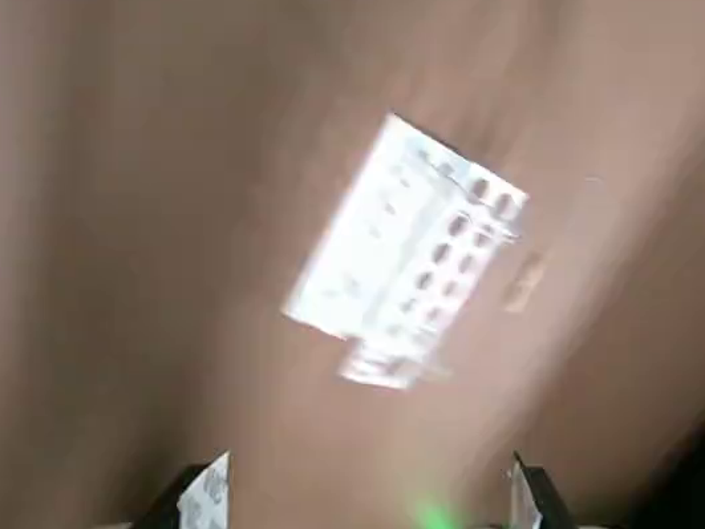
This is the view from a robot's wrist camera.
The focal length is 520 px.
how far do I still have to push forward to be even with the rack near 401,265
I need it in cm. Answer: 43 cm.
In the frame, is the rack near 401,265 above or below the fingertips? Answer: Above.
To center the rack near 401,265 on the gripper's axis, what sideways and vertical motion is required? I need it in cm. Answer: Right by 1 cm, up by 4 cm.
